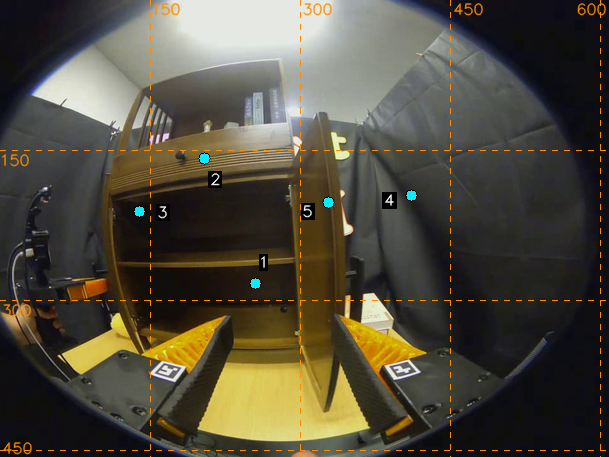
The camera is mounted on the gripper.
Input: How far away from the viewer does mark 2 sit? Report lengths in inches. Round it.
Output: Approximately 17 inches
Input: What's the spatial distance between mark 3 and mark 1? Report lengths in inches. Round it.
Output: Approximately 23 inches
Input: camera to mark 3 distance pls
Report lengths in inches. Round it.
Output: Approximately 21 inches
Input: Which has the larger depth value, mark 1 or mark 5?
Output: Mark 1
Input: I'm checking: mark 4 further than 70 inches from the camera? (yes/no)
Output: No
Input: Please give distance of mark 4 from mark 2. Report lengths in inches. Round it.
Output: Approximately 34 inches
